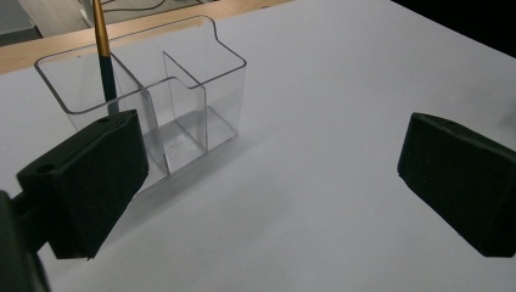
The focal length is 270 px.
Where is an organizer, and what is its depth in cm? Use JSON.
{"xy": [181, 114], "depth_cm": 19.2}
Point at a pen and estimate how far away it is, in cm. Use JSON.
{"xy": [101, 32], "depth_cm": 17.2}
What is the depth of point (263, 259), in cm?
19.9
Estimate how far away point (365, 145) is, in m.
0.289
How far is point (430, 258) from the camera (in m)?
0.215
